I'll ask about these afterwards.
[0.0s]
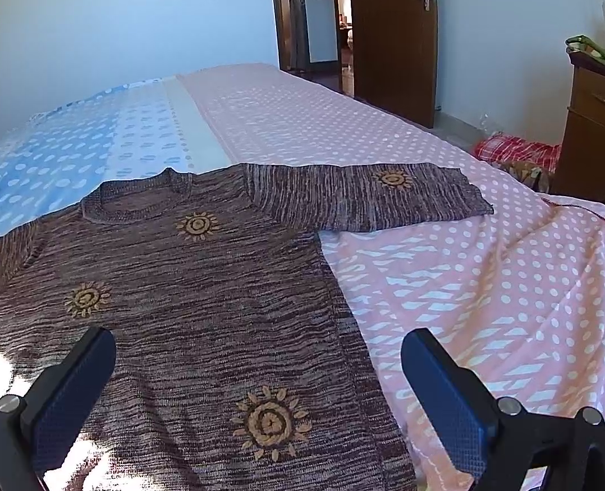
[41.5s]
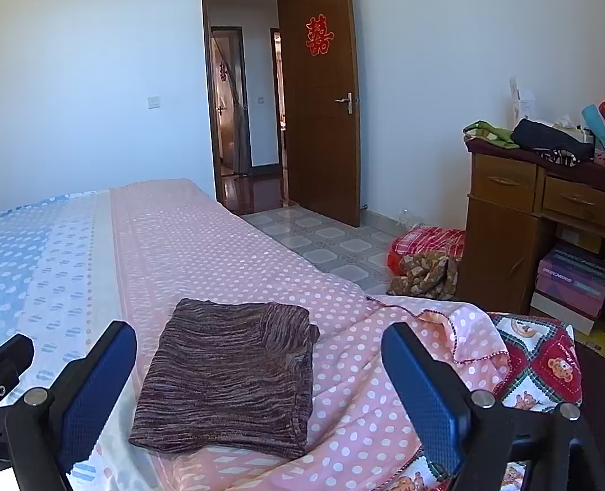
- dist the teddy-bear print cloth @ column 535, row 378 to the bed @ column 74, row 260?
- 99.2 cm
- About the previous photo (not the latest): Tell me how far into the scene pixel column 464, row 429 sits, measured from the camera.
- 7.1 cm
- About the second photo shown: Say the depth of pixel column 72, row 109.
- 193.5 cm
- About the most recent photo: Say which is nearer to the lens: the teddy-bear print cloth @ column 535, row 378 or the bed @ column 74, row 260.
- the teddy-bear print cloth
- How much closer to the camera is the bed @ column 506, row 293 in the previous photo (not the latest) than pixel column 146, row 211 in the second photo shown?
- 84.5 cm
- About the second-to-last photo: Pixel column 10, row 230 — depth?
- 43.0 cm
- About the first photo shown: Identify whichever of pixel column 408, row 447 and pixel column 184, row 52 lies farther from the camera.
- pixel column 184, row 52
